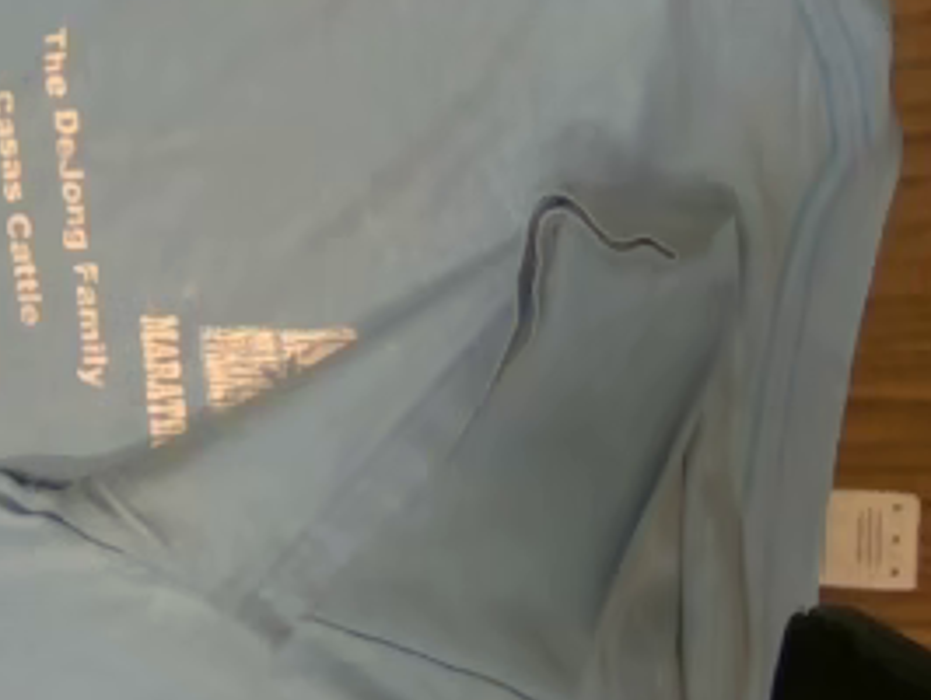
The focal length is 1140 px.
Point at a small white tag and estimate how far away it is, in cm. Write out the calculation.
Pixel: (869, 551)
Endpoints: (867, 589), (873, 492)
Size in pixels = √((873 - 867)² + (589 - 492)²) = 97 px
Actual size ≈ 2.7 cm
Depth = focal length · actual size / size in pixels = 1140 · 2.7 / 97 = 31.7 cm
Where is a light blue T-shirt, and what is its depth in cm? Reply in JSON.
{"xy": [47, 169], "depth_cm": 35.6}
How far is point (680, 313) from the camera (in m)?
0.312
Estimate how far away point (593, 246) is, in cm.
31.6
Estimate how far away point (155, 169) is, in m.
0.347
